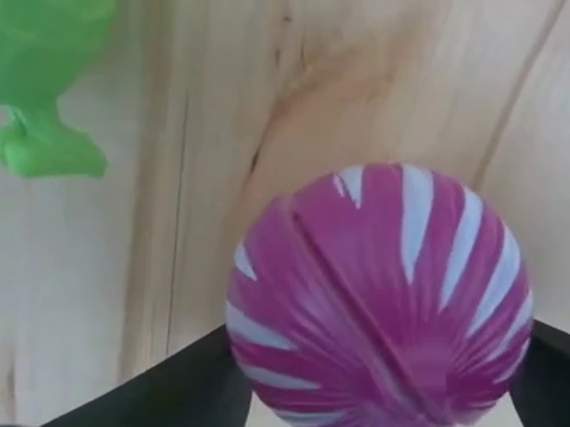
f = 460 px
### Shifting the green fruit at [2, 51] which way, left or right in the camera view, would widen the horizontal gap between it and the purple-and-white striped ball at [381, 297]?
Left

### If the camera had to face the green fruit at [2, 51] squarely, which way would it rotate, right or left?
Left

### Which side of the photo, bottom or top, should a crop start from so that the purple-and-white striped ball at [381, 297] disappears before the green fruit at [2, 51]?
Bottom

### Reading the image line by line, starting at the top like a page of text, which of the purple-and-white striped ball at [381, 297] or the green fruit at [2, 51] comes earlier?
The green fruit

